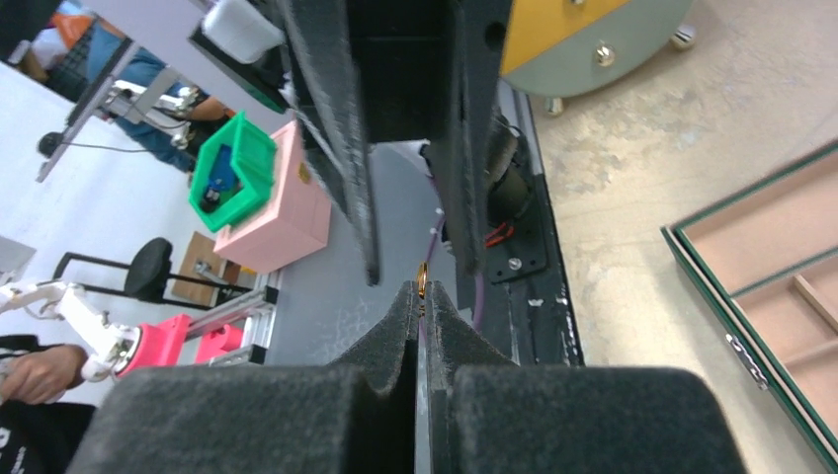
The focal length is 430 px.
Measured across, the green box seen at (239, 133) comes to 174 mm.
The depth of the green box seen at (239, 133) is 700 mm.
